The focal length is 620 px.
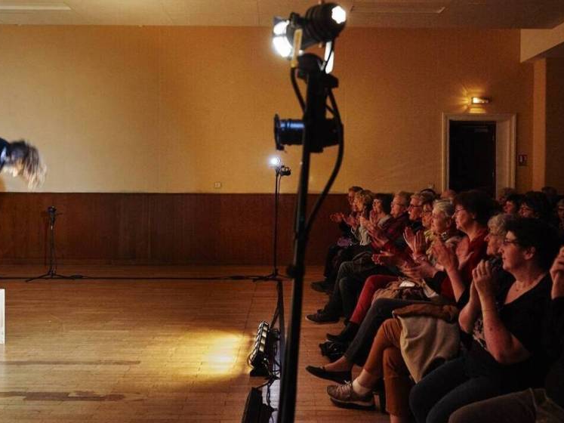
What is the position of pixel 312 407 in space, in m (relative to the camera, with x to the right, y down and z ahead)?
(0.15, 0.97, 3.07)

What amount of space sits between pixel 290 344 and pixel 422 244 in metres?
2.14

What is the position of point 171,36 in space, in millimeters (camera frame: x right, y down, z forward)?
(-1529, -2408, 8425)

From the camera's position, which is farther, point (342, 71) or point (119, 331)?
point (342, 71)

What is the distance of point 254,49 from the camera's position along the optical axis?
8.52 m

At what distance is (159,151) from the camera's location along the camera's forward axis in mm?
8462

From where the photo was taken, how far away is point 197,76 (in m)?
8.45

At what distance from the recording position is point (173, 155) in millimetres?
8489

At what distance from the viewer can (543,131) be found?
837cm

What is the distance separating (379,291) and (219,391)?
111cm

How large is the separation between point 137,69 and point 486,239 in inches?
266

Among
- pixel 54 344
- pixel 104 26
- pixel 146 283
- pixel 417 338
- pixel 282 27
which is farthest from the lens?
pixel 104 26

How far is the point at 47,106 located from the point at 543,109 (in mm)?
6682

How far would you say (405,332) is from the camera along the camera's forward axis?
263 cm

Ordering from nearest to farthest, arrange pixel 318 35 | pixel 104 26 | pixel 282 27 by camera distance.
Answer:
1. pixel 318 35
2. pixel 282 27
3. pixel 104 26

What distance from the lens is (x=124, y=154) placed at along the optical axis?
843 centimetres

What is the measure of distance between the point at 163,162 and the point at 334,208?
246 centimetres

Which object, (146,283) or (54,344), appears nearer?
(54,344)

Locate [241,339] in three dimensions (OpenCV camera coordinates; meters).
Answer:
(-0.29, 0.91, 4.40)

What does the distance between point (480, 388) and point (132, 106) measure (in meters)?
7.13

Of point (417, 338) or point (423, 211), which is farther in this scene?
point (423, 211)

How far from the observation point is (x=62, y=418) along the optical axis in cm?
285

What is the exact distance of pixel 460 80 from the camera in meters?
8.62
